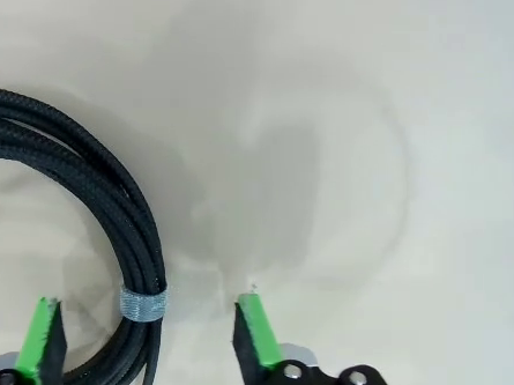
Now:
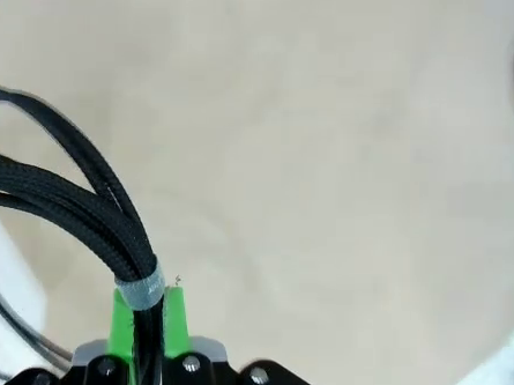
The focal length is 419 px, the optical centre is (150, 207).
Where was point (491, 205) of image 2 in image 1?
out of view
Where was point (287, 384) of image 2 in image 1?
on the gripper
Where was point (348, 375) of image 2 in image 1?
out of view
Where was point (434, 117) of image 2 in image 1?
[396, 319]
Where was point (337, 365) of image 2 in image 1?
out of view
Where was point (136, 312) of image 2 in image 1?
on the gripper
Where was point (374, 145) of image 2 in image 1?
hidden
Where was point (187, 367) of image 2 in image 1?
on the gripper
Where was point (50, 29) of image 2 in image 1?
out of view
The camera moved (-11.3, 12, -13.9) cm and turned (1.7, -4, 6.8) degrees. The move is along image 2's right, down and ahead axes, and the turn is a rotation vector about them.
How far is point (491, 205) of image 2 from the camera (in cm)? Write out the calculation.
Same point in image 1: out of view, so can't triangulate
Estimated depth: about 32.0 cm
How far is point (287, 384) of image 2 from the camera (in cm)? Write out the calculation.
Same point in image 1: it moves with the camera, so can't triangulate
Estimated depth: about 9.5 cm
